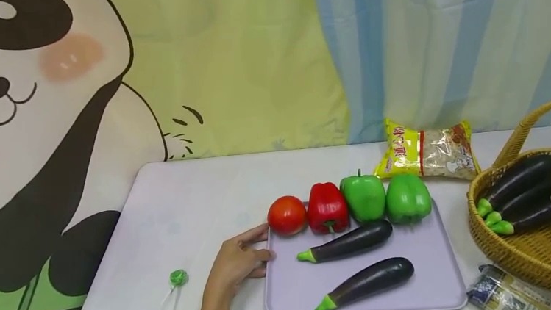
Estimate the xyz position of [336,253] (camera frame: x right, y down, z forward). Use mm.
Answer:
(101, 179, 568)

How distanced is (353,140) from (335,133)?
49mm

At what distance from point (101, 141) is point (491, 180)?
0.69m

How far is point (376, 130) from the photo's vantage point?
711mm

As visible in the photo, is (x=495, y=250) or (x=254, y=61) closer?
(x=495, y=250)

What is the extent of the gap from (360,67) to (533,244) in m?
0.42

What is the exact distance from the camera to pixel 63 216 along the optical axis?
597 mm

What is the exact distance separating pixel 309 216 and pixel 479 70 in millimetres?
423

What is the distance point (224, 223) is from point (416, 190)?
354 mm

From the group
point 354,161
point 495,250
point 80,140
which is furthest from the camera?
point 354,161

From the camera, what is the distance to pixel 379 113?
67.6 cm

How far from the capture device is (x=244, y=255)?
54.3 cm

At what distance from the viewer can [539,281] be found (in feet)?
1.53

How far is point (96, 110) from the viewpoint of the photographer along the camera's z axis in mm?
648

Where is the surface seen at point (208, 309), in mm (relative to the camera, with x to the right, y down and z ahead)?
(-86, 223, 473)

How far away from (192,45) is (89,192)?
0.34 m

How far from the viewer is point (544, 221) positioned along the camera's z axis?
542 mm

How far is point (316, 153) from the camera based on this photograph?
735 millimetres

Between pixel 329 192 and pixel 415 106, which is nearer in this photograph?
pixel 329 192

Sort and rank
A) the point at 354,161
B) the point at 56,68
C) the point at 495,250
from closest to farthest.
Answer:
1. the point at 495,250
2. the point at 56,68
3. the point at 354,161

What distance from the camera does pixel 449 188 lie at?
0.61 metres

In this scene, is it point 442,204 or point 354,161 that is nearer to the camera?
point 442,204

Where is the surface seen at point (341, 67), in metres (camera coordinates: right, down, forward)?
(0.113, -0.165, 0.572)
